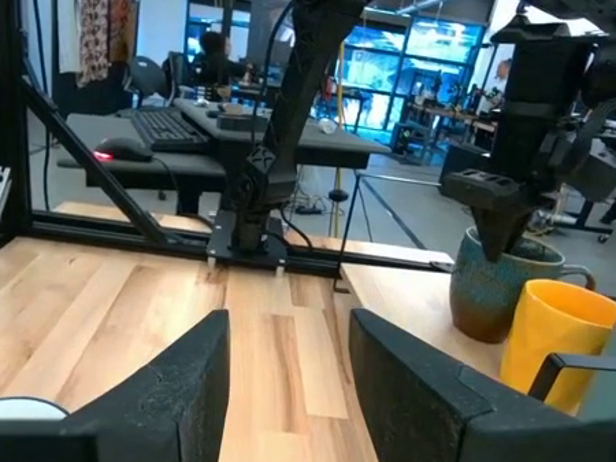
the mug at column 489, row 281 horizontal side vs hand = right
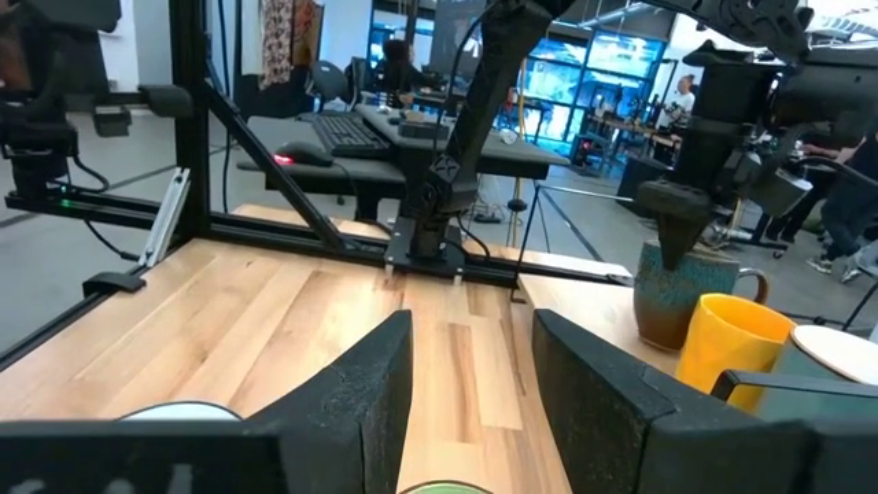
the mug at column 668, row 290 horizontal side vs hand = right
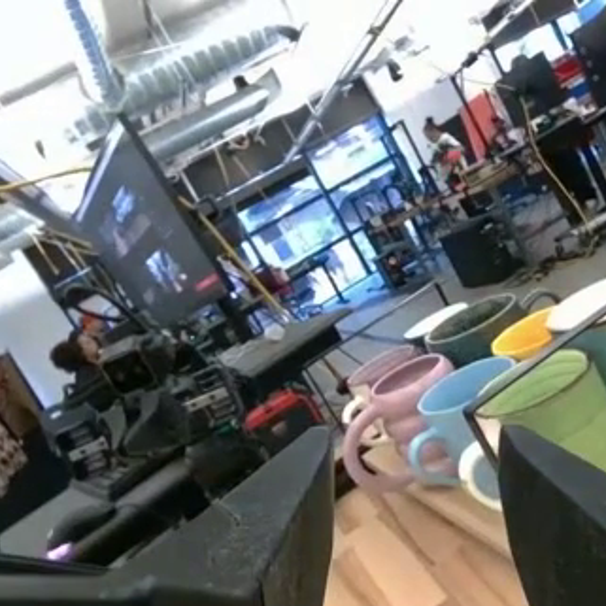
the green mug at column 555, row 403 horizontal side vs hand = right
